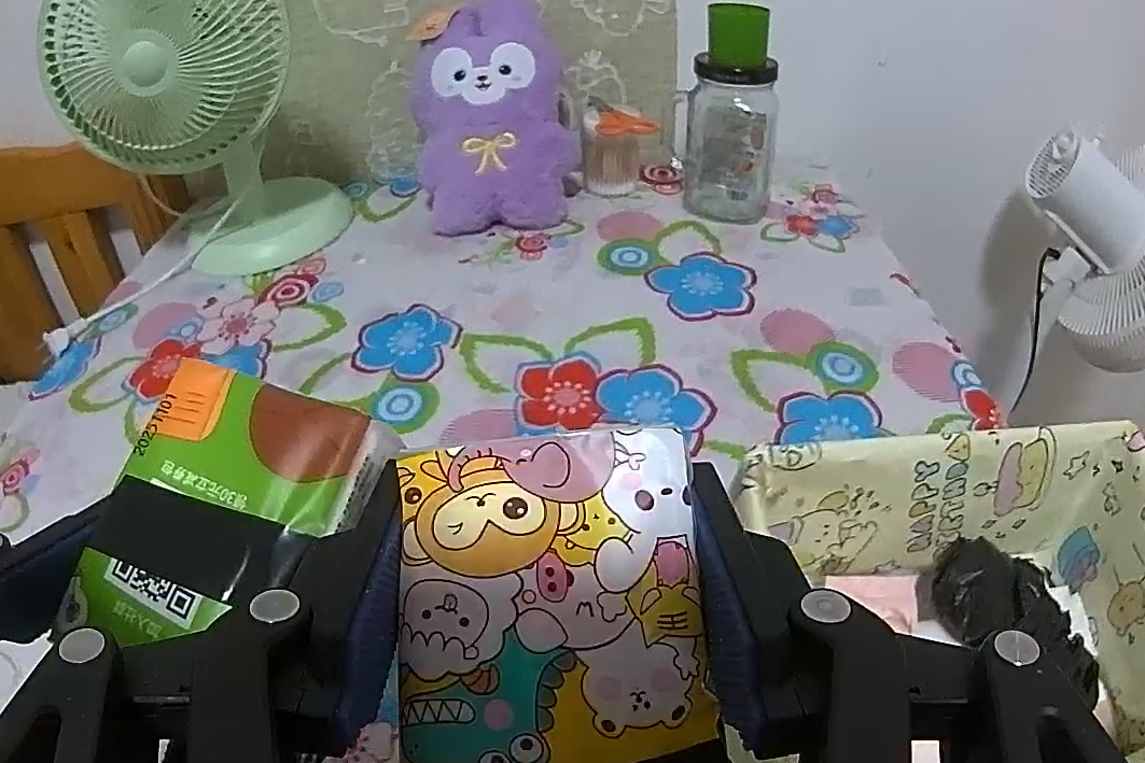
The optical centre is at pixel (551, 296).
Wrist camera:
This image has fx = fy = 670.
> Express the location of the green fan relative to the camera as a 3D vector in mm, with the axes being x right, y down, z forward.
(-271, -203, 377)
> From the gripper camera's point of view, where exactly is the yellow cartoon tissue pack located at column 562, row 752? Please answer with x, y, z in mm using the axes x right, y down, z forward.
(2, 62, 78)
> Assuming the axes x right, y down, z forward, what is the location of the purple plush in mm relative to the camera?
(-54, -191, 541)
